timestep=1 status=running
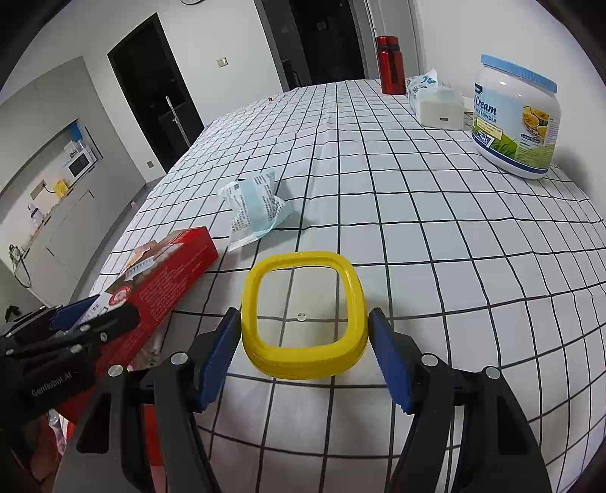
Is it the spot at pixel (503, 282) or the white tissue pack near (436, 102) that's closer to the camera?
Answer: Of the spot at pixel (503, 282) and the white tissue pack near (436, 102), the camera is closer to the spot at pixel (503, 282).
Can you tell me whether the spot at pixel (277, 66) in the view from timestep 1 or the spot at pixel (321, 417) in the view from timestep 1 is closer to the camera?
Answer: Of the spot at pixel (277, 66) in the view from timestep 1 and the spot at pixel (321, 417) in the view from timestep 1, the lower depth value goes to the spot at pixel (321, 417) in the view from timestep 1.
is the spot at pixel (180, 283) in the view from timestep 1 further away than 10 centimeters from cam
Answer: yes
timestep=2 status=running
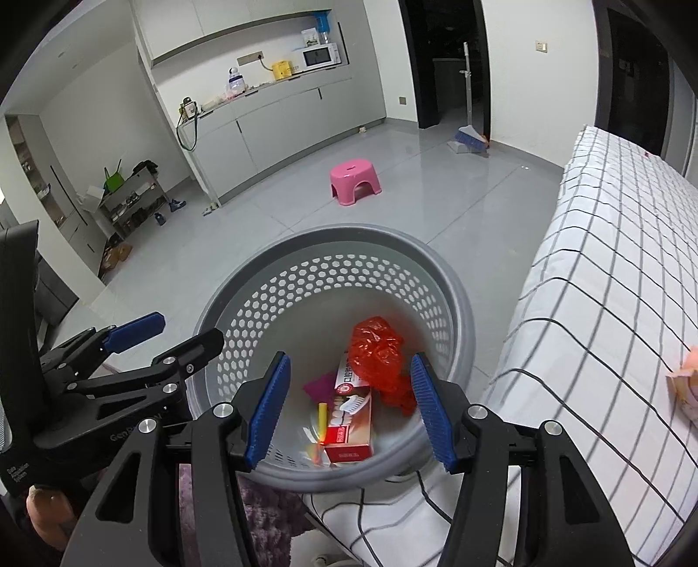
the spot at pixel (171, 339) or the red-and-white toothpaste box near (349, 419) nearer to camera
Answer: The nearer to the camera, of the spot at pixel (171, 339) and the red-and-white toothpaste box near (349, 419), is the red-and-white toothpaste box near (349, 419).
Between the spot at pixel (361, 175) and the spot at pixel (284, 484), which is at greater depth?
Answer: Of the spot at pixel (361, 175) and the spot at pixel (284, 484), the one sitting further away is the spot at pixel (361, 175).
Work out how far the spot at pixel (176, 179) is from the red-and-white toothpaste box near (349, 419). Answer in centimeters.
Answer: Straight-line distance, the spot at pixel (176, 179) to the red-and-white toothpaste box near (349, 419): 368.9 centimeters.
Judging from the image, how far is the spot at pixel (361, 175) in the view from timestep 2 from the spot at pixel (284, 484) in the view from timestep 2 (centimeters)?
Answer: The Euclidean distance from the spot at pixel (361, 175) in the view from timestep 2 to the spot at pixel (284, 484) in the view from timestep 2 measures 161.3 centimeters.
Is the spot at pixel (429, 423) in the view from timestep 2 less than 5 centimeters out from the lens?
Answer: no
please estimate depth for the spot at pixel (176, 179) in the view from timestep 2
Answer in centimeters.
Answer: The picture puts the spot at pixel (176, 179) in the view from timestep 2 at a depth of 269.0 centimeters.
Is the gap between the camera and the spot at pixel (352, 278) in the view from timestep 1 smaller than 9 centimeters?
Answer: no
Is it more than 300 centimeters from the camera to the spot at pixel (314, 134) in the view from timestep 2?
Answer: no
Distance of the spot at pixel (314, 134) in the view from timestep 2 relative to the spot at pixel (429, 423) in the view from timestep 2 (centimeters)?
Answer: distance from the spot at pixel (429, 423) in the view from timestep 2 to the spot at pixel (314, 134) in the view from timestep 2 is roughly 266.0 centimeters
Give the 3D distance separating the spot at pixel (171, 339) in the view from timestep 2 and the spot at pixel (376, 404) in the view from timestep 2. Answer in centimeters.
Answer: As the crow flies, the spot at pixel (171, 339) in the view from timestep 2 to the spot at pixel (376, 404) in the view from timestep 2 is 131.9 centimeters.
